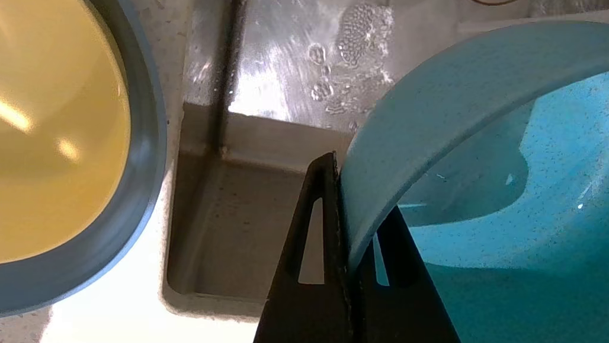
30 cm: is the periwinkle plate at x=143, y=162 farther than that from the camera? -> No.
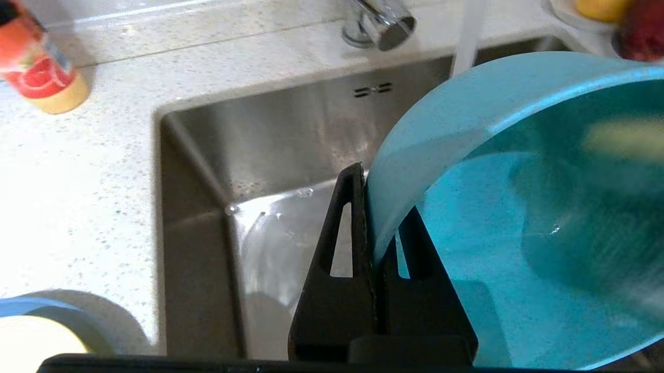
17 cm: is point x=148, y=31 farther than that from the camera? -> Yes.
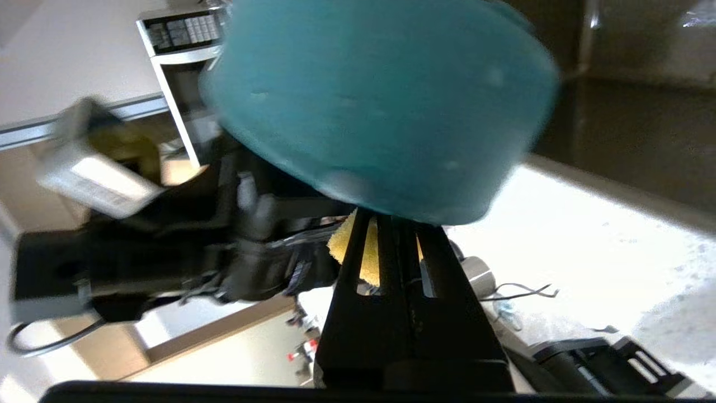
71 cm: is point x=564, y=111 farther than that from the camera? -> No.
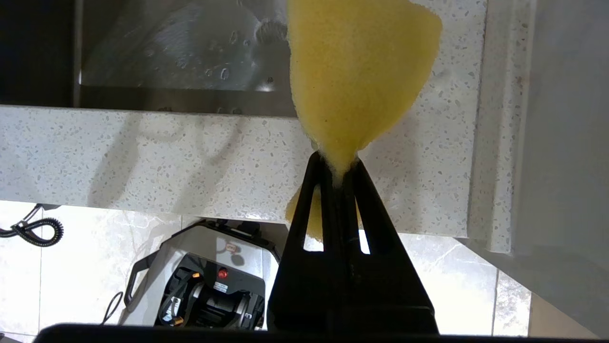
4 cm: is the yellow sponge at x=357, y=72 farther than that from the camera? -> Yes.
